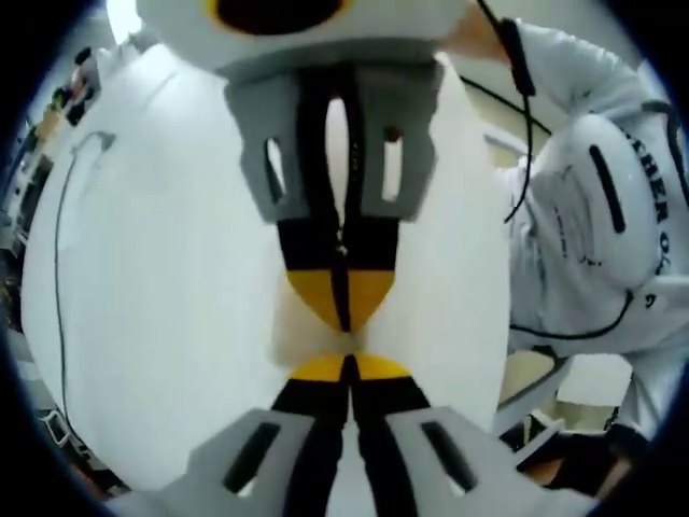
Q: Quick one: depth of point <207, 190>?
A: Approximately 16.9 cm.
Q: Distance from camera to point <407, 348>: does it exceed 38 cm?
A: No
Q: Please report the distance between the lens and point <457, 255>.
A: It's about 18.2 cm away.
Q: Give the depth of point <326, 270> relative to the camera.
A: Around 9.9 cm.
